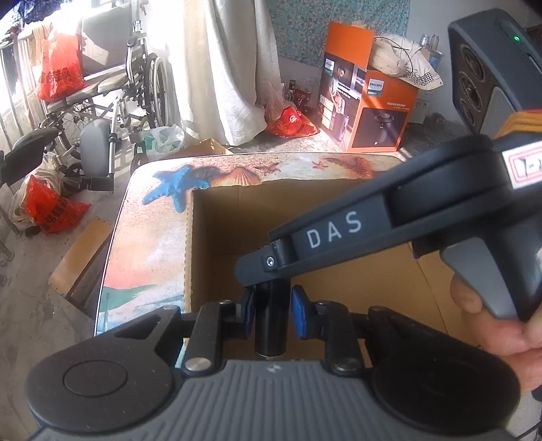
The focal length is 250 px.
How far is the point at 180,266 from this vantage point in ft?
1.01

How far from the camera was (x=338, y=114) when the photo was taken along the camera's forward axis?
1.36 metres

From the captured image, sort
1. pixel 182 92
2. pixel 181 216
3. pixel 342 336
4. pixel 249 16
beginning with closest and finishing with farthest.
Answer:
pixel 342 336
pixel 181 216
pixel 249 16
pixel 182 92

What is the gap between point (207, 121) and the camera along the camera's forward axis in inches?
45.87

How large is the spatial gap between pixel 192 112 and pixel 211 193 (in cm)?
103.4

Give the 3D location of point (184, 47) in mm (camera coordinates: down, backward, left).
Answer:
(-791, -828, 380)

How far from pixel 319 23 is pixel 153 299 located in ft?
6.37

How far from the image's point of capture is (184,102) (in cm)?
102.6

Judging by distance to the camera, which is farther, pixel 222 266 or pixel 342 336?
pixel 222 266

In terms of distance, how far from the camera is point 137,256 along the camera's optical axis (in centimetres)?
31.1

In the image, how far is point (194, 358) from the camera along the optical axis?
0.203 feet

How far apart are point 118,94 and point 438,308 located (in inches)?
50.03

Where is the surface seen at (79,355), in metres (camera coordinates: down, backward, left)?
(0.036, -0.050, 0.055)

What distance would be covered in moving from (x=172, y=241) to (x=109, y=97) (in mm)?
972

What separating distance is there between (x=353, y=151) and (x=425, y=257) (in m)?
1.22

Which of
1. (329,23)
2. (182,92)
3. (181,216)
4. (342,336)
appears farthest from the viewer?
(329,23)

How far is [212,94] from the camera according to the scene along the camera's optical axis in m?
1.07

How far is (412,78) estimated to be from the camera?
41.03 inches

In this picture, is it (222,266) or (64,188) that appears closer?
(222,266)

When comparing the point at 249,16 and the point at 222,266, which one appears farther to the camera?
the point at 249,16

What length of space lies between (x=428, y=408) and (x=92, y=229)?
35.73 inches

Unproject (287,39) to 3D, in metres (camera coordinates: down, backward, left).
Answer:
(-1.348, -1.402, -0.107)

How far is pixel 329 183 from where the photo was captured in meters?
0.26
